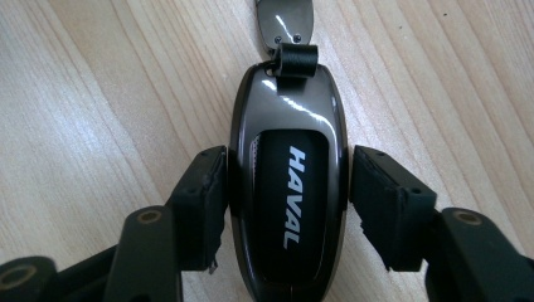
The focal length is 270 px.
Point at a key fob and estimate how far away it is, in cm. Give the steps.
Position in the image: (287, 154)
Edge pixels: (229, 181), (346, 181)
Size in pixels = 346 - 229 = 117 px
Actual size ≈ 3.6 cm
Depth = focal length × actual size / size in pixels = 270 × 3.6 / 117 = 8.3 cm
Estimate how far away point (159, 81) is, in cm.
10.8
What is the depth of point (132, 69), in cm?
10.8
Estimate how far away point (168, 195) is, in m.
0.11
